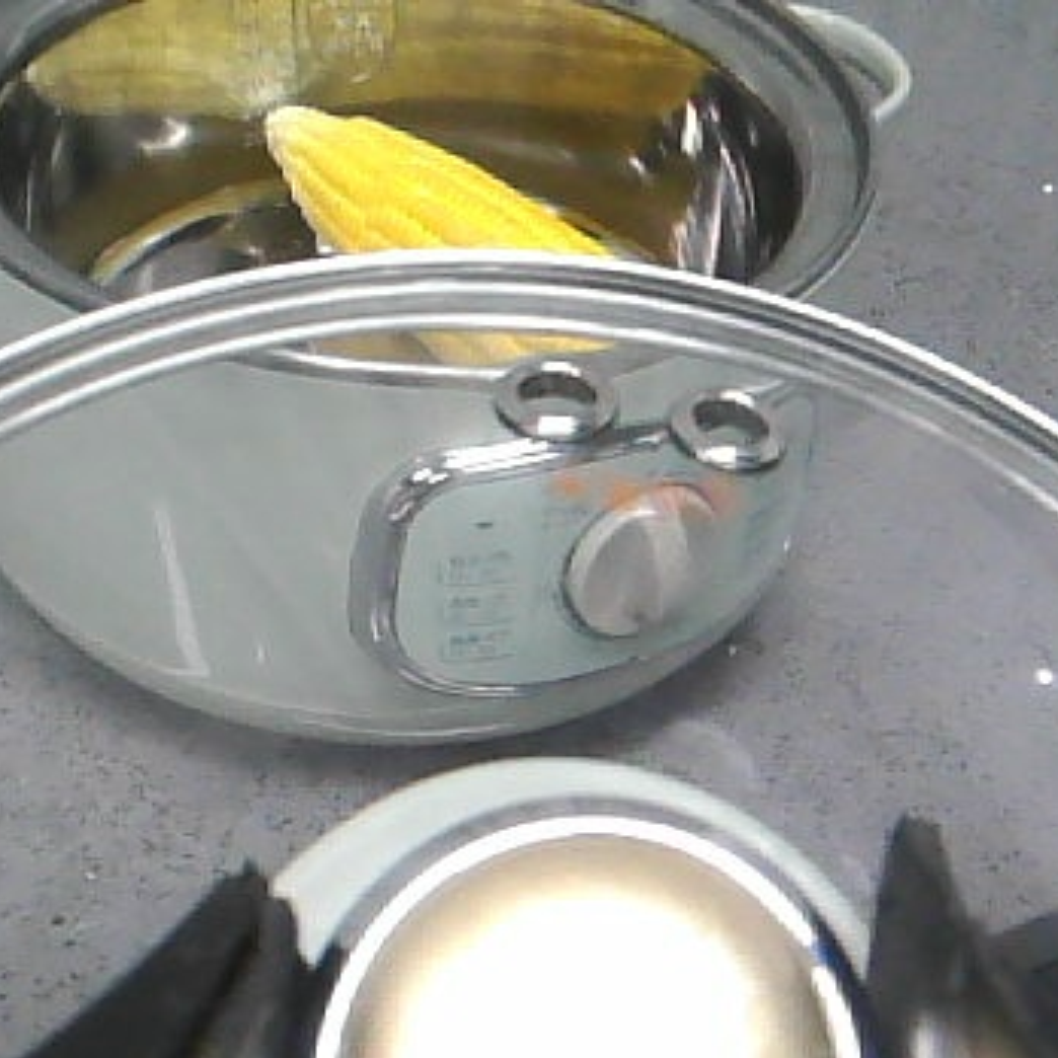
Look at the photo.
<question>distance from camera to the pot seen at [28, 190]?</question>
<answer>Estimated at 15 inches.</answer>
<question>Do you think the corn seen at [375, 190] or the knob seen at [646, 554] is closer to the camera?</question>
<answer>The knob is closer.</answer>
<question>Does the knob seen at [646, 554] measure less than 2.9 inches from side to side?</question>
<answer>yes</answer>
